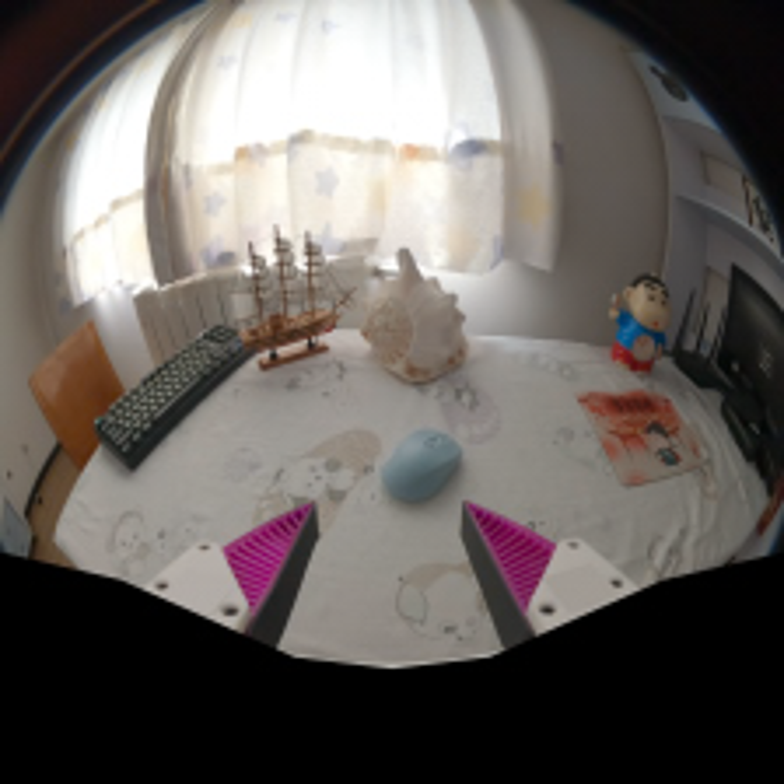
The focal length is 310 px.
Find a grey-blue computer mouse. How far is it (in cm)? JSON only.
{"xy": [421, 460], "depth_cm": 30.1}
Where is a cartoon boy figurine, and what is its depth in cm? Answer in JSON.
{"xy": [638, 344], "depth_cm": 47.9}
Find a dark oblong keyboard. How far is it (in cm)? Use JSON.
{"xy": [145, 414], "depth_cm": 32.1}
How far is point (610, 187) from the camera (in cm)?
52.3
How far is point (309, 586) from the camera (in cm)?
21.9
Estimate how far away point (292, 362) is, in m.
0.513
